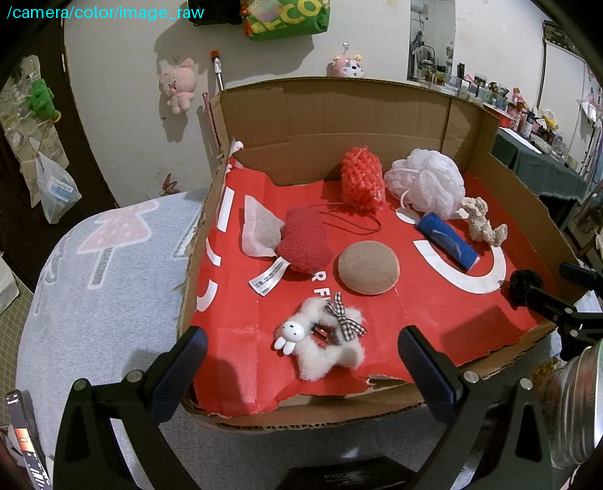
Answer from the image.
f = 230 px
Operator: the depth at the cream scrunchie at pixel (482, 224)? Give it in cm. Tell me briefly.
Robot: Looks like 20.3 centimetres.
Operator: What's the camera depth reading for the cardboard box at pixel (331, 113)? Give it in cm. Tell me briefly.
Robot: 22.0 centimetres, roughly.
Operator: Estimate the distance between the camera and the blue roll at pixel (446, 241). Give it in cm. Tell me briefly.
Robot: It's about 20.3 centimetres away.
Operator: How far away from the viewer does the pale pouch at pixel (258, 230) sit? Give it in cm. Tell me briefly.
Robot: Its depth is about 18.9 centimetres.
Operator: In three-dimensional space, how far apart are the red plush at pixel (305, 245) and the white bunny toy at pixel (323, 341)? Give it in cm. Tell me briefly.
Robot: I'd say 7.7 centimetres.
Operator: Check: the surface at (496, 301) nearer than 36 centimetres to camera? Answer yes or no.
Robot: yes
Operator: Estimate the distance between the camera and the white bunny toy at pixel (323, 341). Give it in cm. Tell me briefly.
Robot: Roughly 15.0 centimetres from the viewpoint.
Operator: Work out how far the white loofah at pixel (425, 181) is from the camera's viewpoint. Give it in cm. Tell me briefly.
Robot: I'd estimate 21.4 centimetres.
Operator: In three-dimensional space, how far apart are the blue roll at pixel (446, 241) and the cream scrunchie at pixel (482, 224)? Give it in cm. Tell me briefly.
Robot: Close to 6.4 centimetres.
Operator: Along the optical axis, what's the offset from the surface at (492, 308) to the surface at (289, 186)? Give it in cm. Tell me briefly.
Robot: By about 12.6 centimetres.
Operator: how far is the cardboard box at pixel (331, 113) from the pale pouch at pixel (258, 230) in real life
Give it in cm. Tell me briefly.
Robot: approx 16.0 centimetres
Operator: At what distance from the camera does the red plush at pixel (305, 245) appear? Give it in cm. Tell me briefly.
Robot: Roughly 18.6 centimetres from the viewpoint.
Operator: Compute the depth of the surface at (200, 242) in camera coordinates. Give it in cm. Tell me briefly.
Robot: Around 14.5 centimetres.
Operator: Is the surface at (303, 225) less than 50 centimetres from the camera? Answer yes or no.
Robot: yes
